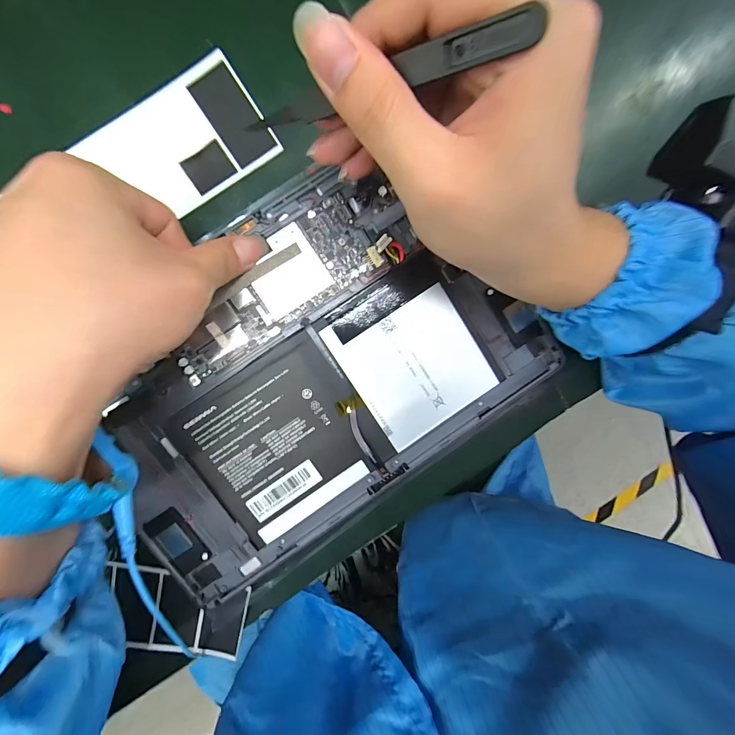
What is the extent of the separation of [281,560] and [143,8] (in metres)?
0.300

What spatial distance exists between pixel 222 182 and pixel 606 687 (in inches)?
12.09

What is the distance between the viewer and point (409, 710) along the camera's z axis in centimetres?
18.7

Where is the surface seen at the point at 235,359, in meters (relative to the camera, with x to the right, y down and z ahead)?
(-0.073, -0.004, 0.195)

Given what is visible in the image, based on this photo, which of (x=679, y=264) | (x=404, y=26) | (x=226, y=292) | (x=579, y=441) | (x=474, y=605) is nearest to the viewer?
(x=404, y=26)

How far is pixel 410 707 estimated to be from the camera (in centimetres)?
18.8

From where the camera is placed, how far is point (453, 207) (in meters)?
0.122

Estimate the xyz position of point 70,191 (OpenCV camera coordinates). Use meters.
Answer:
(-0.100, -0.059, 0.120)

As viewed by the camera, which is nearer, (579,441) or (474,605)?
(474,605)

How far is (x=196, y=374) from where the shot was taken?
0.193 metres

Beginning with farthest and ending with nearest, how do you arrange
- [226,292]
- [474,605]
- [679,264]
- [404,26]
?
1. [474,605]
2. [226,292]
3. [679,264]
4. [404,26]

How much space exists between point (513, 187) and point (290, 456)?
0.167 m

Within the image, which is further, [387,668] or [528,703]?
[387,668]

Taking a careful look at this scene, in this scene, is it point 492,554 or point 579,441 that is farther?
point 579,441

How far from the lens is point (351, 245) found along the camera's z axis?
197mm

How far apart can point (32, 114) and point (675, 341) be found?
351 mm

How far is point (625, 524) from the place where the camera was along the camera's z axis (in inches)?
41.88

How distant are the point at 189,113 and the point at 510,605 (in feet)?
1.084

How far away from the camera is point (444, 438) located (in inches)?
8.32

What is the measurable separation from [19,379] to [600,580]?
0.271m

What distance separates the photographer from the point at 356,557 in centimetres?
33.6

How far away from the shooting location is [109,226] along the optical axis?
0.123 metres

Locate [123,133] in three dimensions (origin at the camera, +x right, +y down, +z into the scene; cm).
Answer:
(-12.9, -12.4, 18.8)
